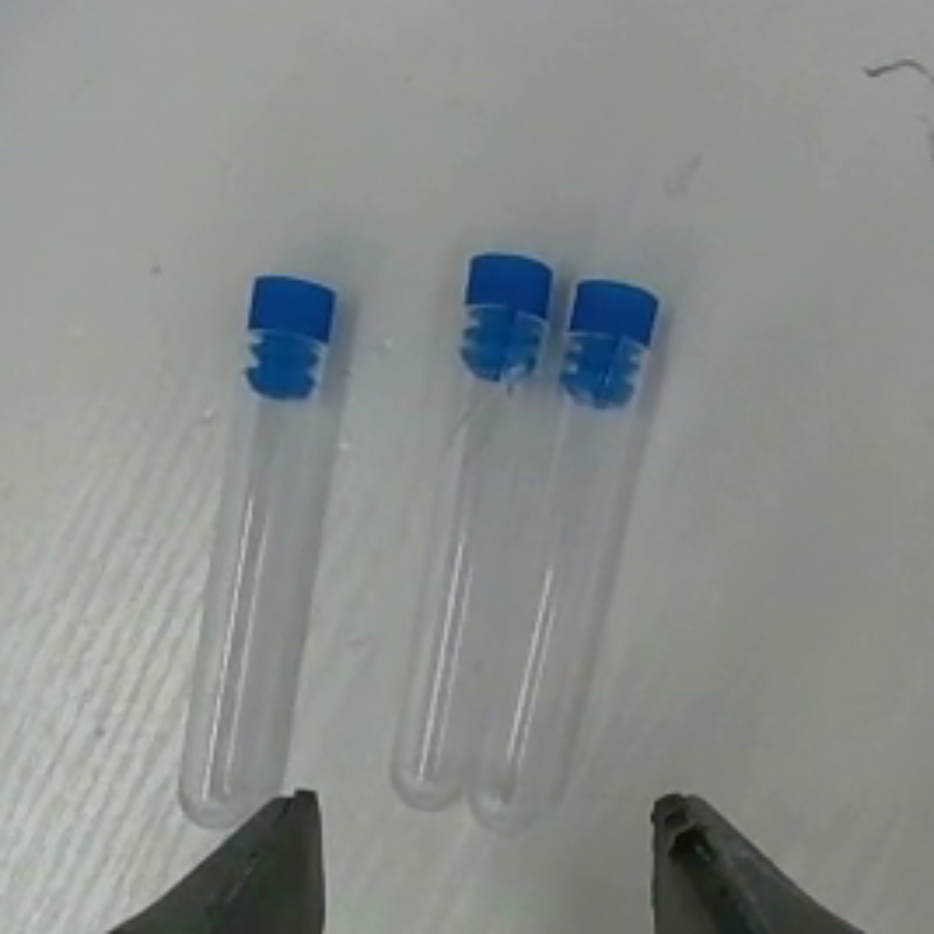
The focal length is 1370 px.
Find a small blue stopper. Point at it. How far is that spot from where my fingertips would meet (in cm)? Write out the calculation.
Where the fingertips would meet: at (486, 823), depth ≈ 14.9 cm
Small blue stopper: at (288, 313), depth ≈ 20.4 cm
Forward = object depth − fingertip depth = 20.4 − 14.9 = 5.5 cm
Right of the fingertips ≈ -3.0 cm
Down from the fingertips ≈ -7.0 cm
Straight-line distance = √(forward² + right² + down²) = √(5.5² + (-3.0)² + (-7.0)²) = 9.4 cm
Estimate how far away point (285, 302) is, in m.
0.205
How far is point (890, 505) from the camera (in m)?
0.210
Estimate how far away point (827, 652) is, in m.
0.210
